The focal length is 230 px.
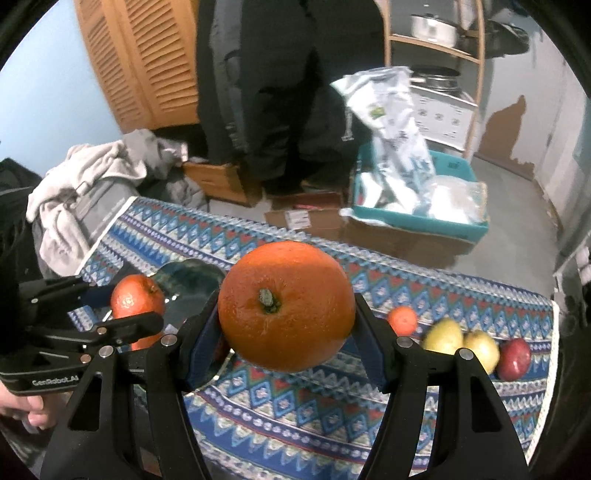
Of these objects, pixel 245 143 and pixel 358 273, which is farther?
pixel 245 143

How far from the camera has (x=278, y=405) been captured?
24.2 centimetres

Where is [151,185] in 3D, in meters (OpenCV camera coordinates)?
(-0.557, -0.221, 0.812)

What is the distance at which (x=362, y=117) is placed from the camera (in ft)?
1.319

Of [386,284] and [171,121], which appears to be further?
[171,121]

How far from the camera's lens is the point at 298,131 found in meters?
0.572

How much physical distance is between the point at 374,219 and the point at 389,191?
0.093 meters

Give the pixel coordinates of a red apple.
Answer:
(515, 358)

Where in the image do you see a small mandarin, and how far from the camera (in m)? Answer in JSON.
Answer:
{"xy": [403, 319], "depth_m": 0.264}

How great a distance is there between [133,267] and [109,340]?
422 mm

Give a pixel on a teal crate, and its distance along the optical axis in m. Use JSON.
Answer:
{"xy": [417, 218], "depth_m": 0.425}

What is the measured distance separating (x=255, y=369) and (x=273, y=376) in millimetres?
26

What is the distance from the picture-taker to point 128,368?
2.27 inches

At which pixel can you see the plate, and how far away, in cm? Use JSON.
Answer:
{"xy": [192, 281], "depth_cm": 38.4}

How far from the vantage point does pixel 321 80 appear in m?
0.432

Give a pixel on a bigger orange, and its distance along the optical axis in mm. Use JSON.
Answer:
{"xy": [286, 307], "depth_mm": 79}

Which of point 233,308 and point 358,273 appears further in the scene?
point 358,273

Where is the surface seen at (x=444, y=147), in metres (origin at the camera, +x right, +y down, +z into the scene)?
(0.490, -0.281, 0.535)

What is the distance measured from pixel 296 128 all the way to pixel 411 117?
12.31 inches

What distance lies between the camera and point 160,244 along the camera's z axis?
469mm

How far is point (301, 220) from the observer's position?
0.758m

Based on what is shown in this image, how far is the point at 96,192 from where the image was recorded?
48.1 cm
